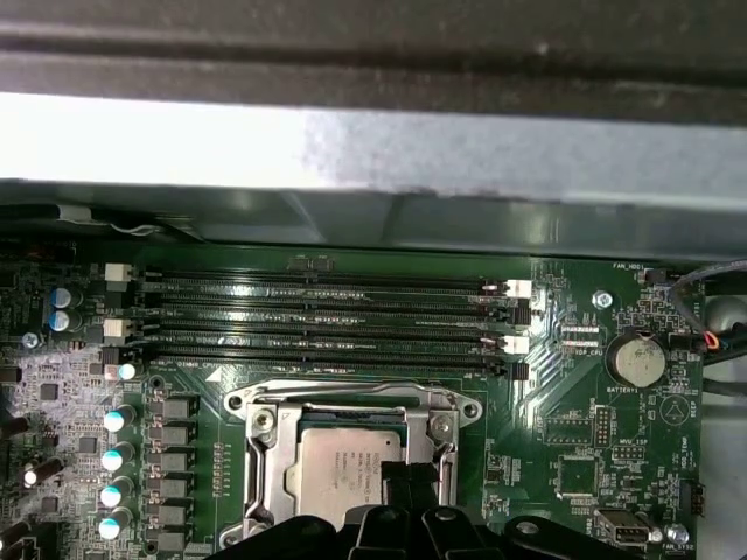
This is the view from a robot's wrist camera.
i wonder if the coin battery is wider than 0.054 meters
No.
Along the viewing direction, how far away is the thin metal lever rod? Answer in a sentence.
Its depth is about 0.182 meters.
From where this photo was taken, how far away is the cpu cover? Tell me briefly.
Close to 0.178 meters.
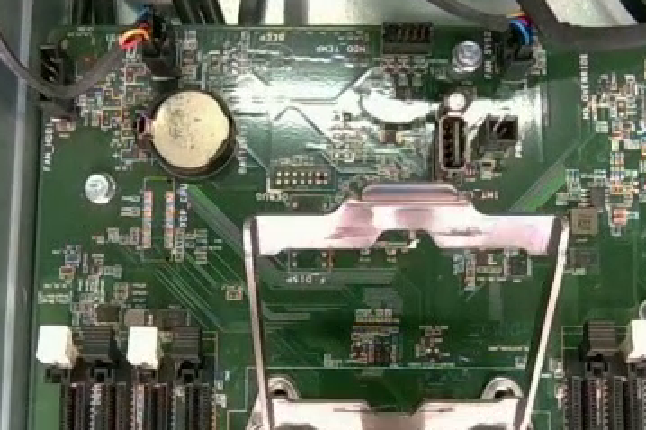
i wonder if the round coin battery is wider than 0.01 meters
Yes.
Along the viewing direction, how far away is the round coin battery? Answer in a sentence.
Its depth is about 0.177 meters.
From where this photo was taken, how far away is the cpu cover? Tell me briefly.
Close to 0.131 meters.
